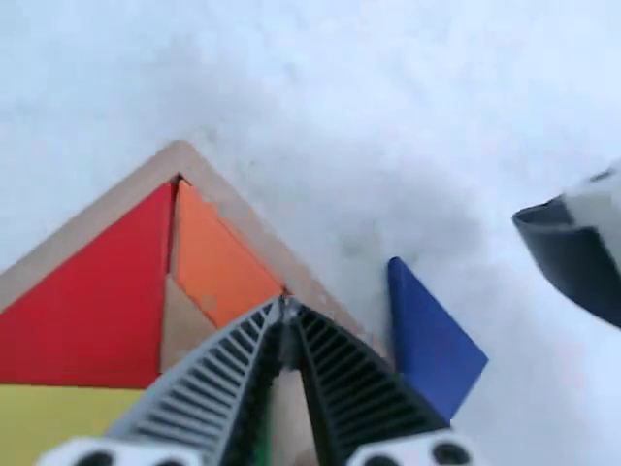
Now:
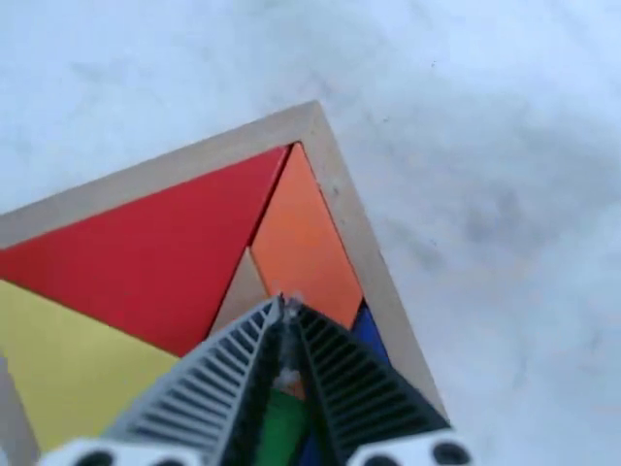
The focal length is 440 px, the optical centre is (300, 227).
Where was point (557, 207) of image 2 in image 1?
[409, 231]
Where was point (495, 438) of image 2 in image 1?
hidden
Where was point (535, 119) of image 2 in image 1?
[388, 159]
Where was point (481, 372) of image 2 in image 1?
hidden
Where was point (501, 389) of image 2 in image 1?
hidden
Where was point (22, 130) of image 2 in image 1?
out of view
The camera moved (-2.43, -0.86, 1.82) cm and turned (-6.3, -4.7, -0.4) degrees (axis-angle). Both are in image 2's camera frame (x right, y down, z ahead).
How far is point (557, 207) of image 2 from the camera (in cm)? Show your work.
In image 1: (409, 231)
Lens distortion: small
With the camera's turn undone = (409, 231) rotated by (6.3, 4.7, 0.4) degrees = (449, 183)
Disparity in x = 449 - 557 = -108 px
Pixels from centre = 449 - 300 = 149 px
Depth = (focal length · move right - pixels from centre · move ahead) / disparity = (440 · (-2.43) - 149 · 1.82) / (-108) = (-1069.2 - 271.18) / (-108) = -1340.38 / (-108) = 12.4 cm
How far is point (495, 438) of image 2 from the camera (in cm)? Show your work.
In image 1: hidden, so can't triangulate
Depth ≈ 12.6 cm
